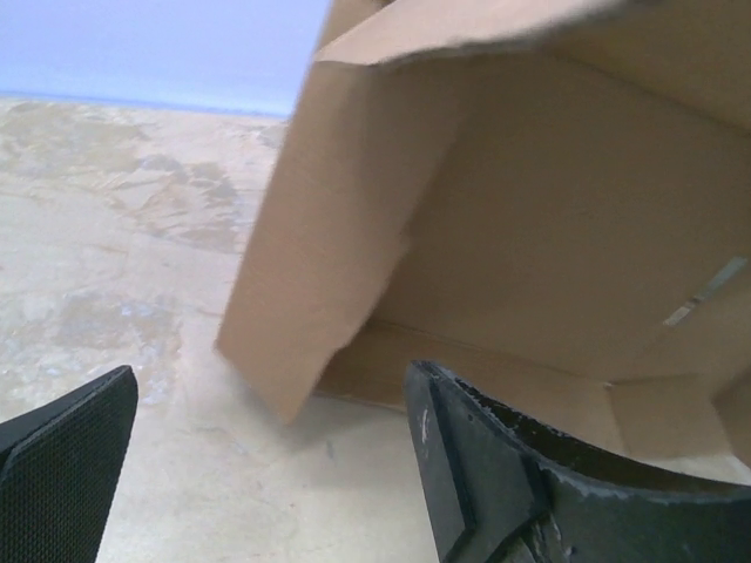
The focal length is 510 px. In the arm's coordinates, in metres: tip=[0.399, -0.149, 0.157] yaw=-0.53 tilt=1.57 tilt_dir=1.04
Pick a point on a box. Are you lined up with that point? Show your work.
Box: at (523, 228)
Where the gripper would land, going straight down: (232, 522)
Error right in the image ≈ 0.131 m
Error up in the image ≈ 0.119 m
Image right, in the arm's axes = (cos(yaw), sin(yaw)) = (cos(-0.53), sin(-0.53)) = (0.863, -0.506)
Image up, in the arm's axes = (-sin(yaw), cos(yaw)) = (0.506, 0.863)
Move = error right × image right + error up × image up = 0.131 × (0.863, -0.506) + 0.119 × (0.506, 0.863) = (0.173, 0.036) m
Goal = tip + move = (0.399, -0.149) + (0.173, 0.036) = (0.572, -0.113) m
Distance to move = √(0.173² + 0.036²) = 0.177 m
Lined up (within 0.02 m)? 0.177 ≥ 0.02, so no
